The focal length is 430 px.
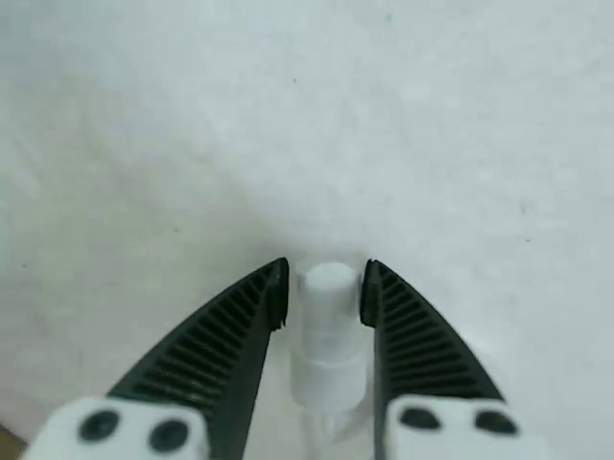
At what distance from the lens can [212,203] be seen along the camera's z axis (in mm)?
132

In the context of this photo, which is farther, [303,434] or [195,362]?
[303,434]

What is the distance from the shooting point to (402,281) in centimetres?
11.7

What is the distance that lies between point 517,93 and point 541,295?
63mm

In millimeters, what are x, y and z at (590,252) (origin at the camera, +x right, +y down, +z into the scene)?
(83, 7, 130)

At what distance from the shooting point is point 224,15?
0.114 meters

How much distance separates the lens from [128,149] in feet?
0.420

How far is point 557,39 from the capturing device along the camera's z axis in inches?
4.38

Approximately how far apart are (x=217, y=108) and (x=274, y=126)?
1.7 centimetres

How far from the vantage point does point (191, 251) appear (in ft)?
0.455

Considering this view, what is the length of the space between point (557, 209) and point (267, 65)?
9.3 centimetres

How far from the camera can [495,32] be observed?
0.366 feet

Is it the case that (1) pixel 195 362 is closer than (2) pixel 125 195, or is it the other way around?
(1) pixel 195 362

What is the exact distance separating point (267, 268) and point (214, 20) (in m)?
0.069

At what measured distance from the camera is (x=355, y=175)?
12.7 centimetres

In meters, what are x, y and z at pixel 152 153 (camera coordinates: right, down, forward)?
(-0.048, -0.023, 0.128)

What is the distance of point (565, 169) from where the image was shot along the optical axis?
122mm

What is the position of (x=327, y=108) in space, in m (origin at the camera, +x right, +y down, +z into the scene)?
(0.003, -0.034, 0.120)

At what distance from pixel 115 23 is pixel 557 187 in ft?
0.428

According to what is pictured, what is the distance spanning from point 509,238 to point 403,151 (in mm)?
42

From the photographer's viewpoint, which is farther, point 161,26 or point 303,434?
point 303,434
